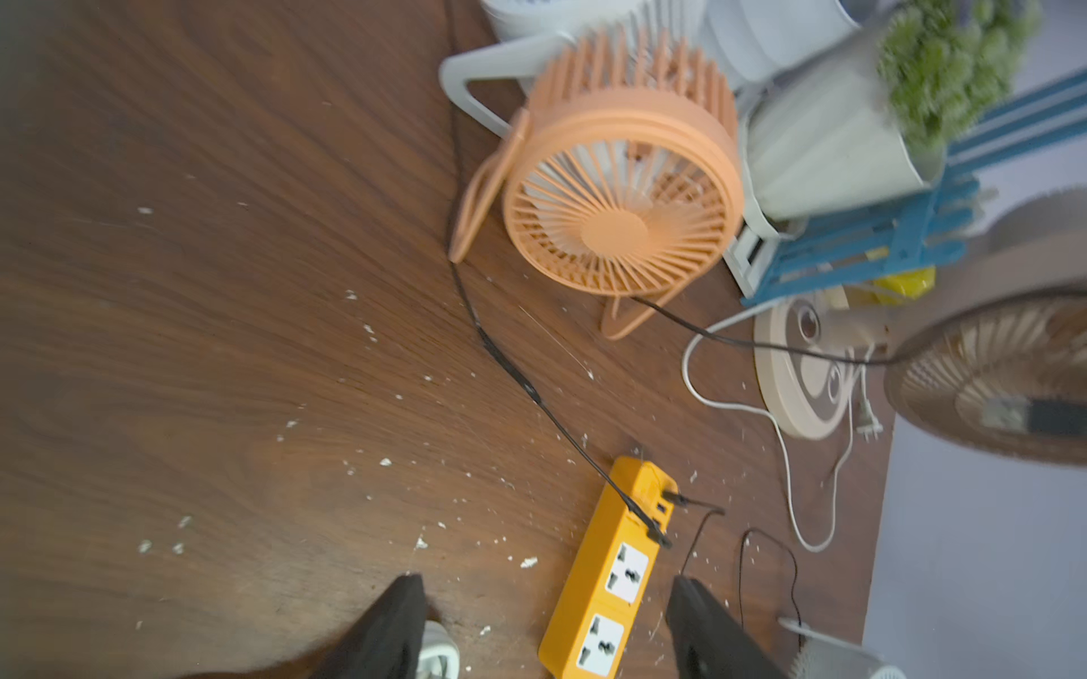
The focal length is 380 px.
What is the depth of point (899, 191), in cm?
31.9
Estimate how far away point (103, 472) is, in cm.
16.3
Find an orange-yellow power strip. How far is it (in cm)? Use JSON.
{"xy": [608, 579], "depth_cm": 27.7}
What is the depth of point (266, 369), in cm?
19.9
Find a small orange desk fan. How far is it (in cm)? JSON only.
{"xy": [616, 206], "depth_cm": 20.6}
